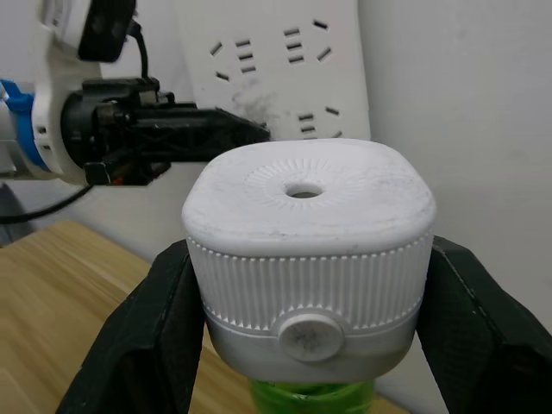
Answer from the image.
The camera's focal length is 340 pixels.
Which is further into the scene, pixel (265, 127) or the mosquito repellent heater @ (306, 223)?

pixel (265, 127)

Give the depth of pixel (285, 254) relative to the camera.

6.1 centimeters

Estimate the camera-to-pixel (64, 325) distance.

39.0 centimeters

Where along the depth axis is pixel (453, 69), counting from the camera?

18.3 centimeters

